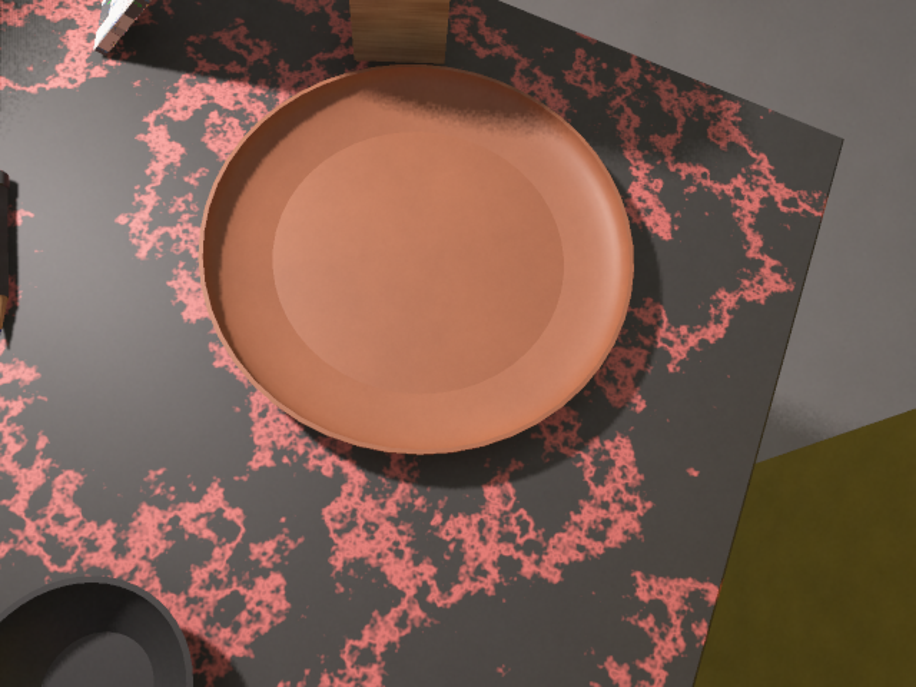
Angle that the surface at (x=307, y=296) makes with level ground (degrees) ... 0 deg
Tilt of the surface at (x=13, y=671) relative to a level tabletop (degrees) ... 44 deg
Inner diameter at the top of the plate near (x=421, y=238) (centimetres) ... 24.3 cm
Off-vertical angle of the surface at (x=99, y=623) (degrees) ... 50 deg
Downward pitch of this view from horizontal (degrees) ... 70 deg
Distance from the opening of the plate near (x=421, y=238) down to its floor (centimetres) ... 1.9 cm
